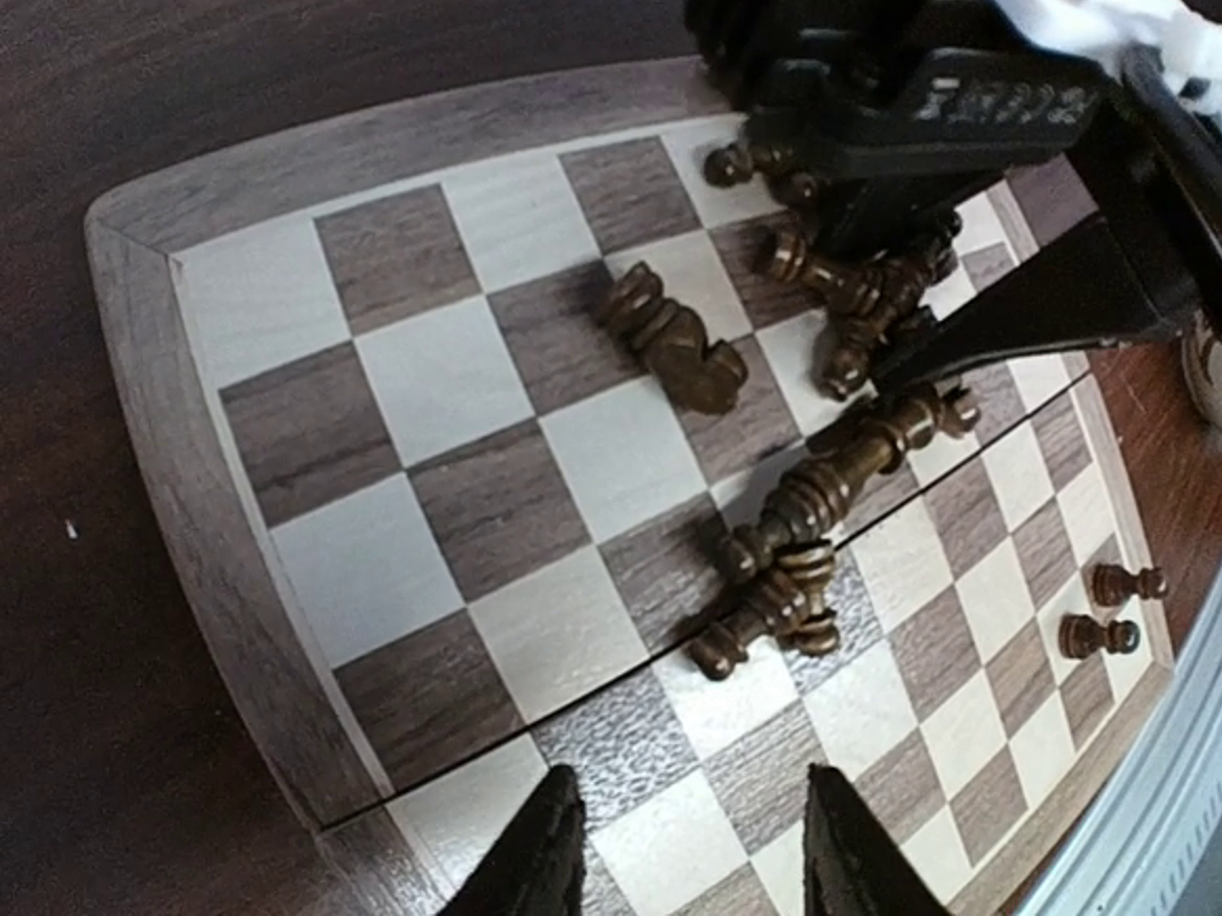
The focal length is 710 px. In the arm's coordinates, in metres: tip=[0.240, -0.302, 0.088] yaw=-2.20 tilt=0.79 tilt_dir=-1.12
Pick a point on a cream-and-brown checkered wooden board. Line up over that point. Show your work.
Cream-and-brown checkered wooden board: at (487, 502)
Where the gripper would land: (589, 740)
Gap right in the image ≈ -0.023 m
Gap up in the image ≈ 0.050 m
Image right, in the arm's axes = (cos(yaw), sin(yaw)) = (cos(-2.20), sin(-2.20)) = (-0.589, -0.808)
Image up, in the arm's axes = (-sin(yaw), cos(yaw)) = (0.808, -0.589)
Move = gap right × image right + gap up × image up = -0.023 × (-0.589, -0.808) + 0.050 × (0.808, -0.589) = (0.054, -0.011) m
New position = tip + move = (0.240, -0.302) + (0.054, -0.011) = (0.294, -0.313) m
Distance to move = √(0.054² + (-0.011)²) = 0.055 m
Already lined up (within 0.02 m)? 0.055 ≥ 0.02, so no
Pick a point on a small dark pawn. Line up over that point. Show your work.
Small dark pawn: at (1082, 638)
Where the gripper would land: (589, 740)
Gap right in the image ≈ 0.165 m
Gap up in the image ≈ 0.014 m
Image right, in the arm's axes = (cos(yaw), sin(yaw)) = (cos(-2.20), sin(-2.20)) = (-0.589, -0.808)
Image up, in the arm's axes = (-sin(yaw), cos(yaw)) = (0.808, -0.589)
Move = gap right × image right + gap up × image up = 0.165 × (-0.589, -0.808) + 0.014 × (0.808, -0.589) = (-0.086, -0.142) m
New position = tip + move = (0.240, -0.302) + (-0.086, -0.142) = (0.154, -0.444) m
Distance to move = √((-0.086)² + (-0.142)²) = 0.166 m
Already lined up (within 0.02 m)? 0.166 ≥ 0.02, so no
